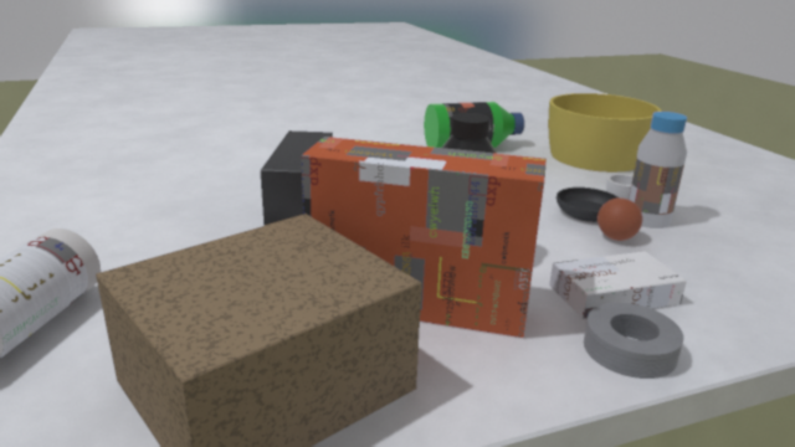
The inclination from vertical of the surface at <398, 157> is 90°.
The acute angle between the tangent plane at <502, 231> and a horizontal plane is 90°.
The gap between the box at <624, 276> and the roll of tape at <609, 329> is 1.0cm.
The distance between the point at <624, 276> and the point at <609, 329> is 7.6cm.
